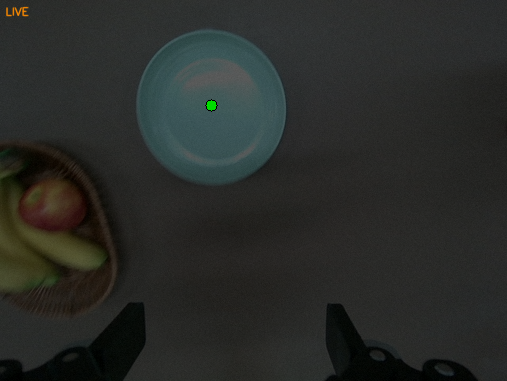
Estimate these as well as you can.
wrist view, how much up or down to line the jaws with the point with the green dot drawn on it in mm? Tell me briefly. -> Roughly 161 mm up.
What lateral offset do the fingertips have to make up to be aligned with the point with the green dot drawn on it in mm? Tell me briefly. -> 52 mm to the left.
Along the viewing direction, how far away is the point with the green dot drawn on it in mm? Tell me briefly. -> Looks like 422 mm.
